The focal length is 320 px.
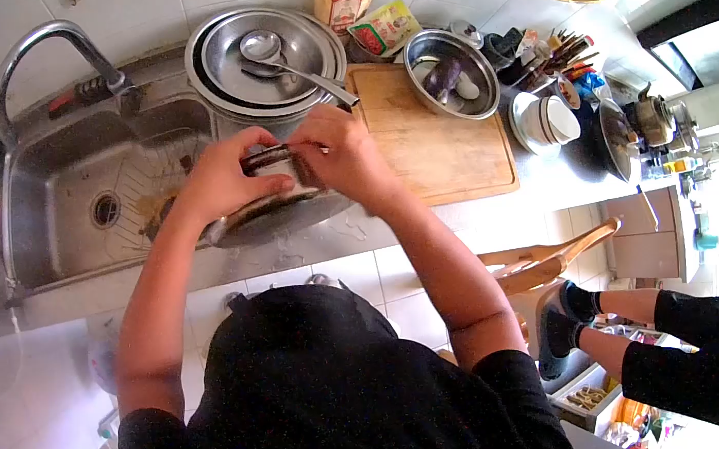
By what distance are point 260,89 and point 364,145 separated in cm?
40.9

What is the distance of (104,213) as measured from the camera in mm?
631

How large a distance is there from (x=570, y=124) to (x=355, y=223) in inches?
26.39

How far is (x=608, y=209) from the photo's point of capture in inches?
77.87

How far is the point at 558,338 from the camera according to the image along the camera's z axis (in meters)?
0.851

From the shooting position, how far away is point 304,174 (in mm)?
367

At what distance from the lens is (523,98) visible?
2.459 ft

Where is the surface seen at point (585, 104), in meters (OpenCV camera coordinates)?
(0.862, -0.492, 0.915)

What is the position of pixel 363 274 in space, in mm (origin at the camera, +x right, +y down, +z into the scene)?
(20, 231, 1433)

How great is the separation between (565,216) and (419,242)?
207.3 cm

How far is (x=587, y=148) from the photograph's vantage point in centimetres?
98.0

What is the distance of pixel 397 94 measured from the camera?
0.636 metres

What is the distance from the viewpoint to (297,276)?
1.371m

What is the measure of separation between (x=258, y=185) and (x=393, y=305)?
126.9 cm

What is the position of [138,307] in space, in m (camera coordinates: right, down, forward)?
(-0.223, 0.078, 0.253)

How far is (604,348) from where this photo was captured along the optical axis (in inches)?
25.17

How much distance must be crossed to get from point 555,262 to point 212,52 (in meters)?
0.890

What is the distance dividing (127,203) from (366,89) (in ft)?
2.127
